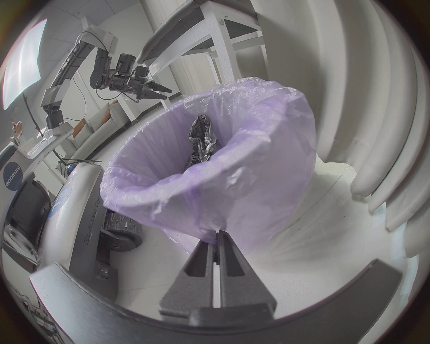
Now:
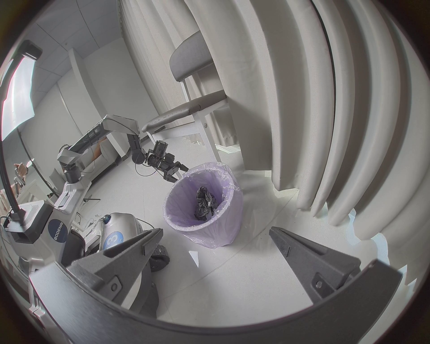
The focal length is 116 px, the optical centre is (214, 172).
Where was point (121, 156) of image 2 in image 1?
[131, 120]
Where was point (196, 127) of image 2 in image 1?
[206, 26]
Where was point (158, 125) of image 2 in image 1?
[153, 42]
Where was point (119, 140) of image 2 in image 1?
[130, 103]
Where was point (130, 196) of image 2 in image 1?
hidden
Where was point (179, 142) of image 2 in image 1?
hidden
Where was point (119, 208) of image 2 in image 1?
hidden
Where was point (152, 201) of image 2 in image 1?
hidden
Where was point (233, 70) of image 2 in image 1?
out of view
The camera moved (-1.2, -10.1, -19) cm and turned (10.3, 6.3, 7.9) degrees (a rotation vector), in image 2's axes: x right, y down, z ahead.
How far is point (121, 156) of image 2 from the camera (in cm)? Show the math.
Match in image 1: (131, 120)
Lens distortion: too large to triangulate
Estimated depth ≈ 193.6 cm
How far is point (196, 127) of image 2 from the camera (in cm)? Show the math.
Match in image 1: (206, 26)
Lens distortion: too large to triangulate
Estimated depth ≈ 35.6 cm
